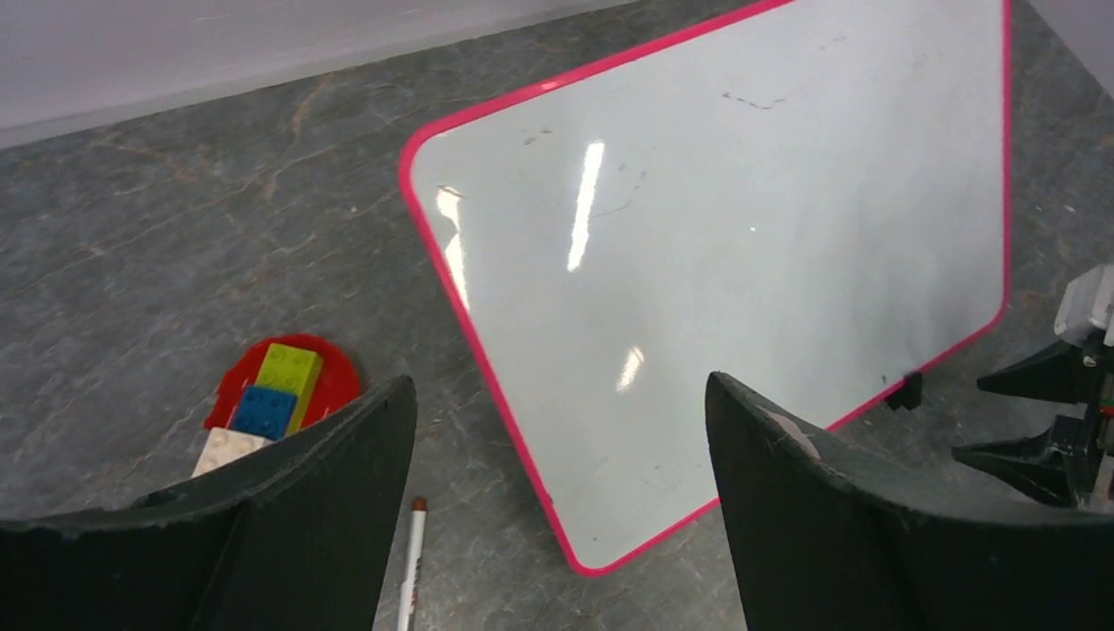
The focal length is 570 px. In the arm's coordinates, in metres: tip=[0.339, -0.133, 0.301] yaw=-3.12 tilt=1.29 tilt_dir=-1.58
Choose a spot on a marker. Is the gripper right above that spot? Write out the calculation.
Marker: at (407, 598)
Spot straight below the gripper: (533, 483)
Error right in the image ≈ -0.081 m
Error up in the image ≈ -0.066 m
Image right, in the arm's axes = (cos(yaw), sin(yaw)) = (cos(-3.12), sin(-3.12)) = (-1.000, -0.022)
Image up, in the arm's axes = (-sin(yaw), cos(yaw)) = (0.022, -1.000)
Move = error right × image right + error up × image up = -0.081 × (-1.000, -0.022) + (-0.066) × (0.022, -1.000) = (0.080, 0.068) m
Goal = tip + move = (0.339, -0.133) + (0.080, 0.068) = (0.419, -0.065) m
Length of the move = √(0.080² + 0.068²) = 0.105 m
Lined up (within 0.02 m)? 0.105 ≥ 0.02, so no
